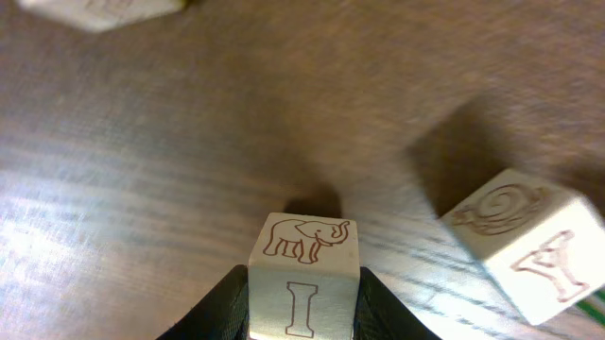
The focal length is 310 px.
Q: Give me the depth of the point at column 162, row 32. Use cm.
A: 10.2cm
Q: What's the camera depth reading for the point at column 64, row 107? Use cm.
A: 10.8cm
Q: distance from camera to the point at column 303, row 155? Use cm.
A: 11.0cm
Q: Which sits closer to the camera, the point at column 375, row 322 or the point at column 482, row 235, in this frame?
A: the point at column 375, row 322
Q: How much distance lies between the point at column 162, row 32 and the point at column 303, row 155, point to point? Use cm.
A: 6.3cm
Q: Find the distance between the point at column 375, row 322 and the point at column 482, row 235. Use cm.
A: 4.7cm
